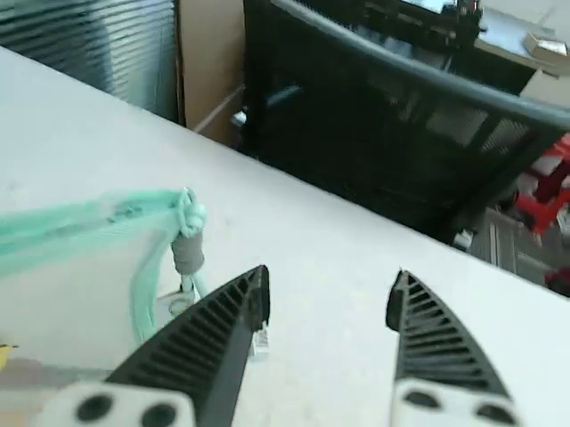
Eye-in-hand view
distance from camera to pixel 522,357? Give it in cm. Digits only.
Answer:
40.8
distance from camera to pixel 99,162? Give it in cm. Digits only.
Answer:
46.2
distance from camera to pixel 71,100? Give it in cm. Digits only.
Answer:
53.0
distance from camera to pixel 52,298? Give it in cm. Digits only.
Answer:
33.8
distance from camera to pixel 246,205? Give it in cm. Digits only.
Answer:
46.8
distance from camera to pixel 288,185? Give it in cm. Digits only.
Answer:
51.2
